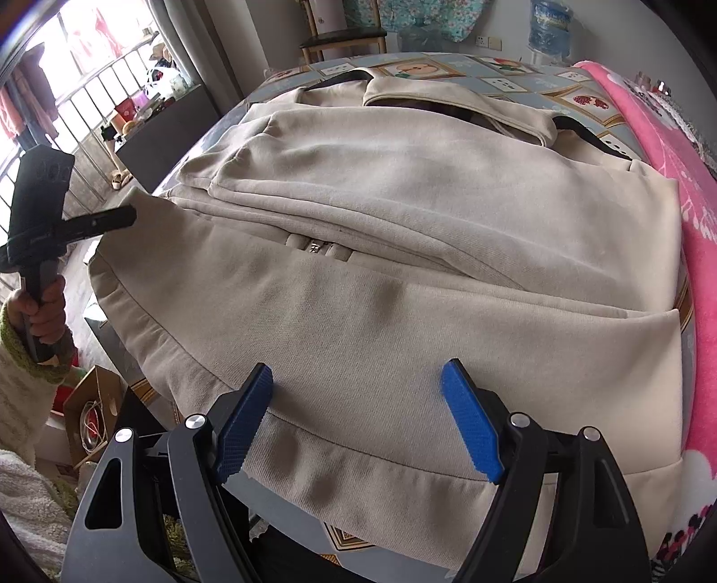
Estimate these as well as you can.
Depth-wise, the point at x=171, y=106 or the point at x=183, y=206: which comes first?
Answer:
the point at x=183, y=206
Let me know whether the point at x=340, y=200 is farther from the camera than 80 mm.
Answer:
yes
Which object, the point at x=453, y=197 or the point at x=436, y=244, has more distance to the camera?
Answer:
the point at x=453, y=197
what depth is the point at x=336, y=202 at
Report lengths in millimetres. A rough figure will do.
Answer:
150 mm
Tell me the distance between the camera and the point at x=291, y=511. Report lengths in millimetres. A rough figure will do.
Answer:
110 mm
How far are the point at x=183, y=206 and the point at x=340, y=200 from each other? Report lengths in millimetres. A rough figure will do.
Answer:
169 mm
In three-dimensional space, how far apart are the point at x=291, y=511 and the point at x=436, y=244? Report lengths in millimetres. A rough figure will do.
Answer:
157 mm
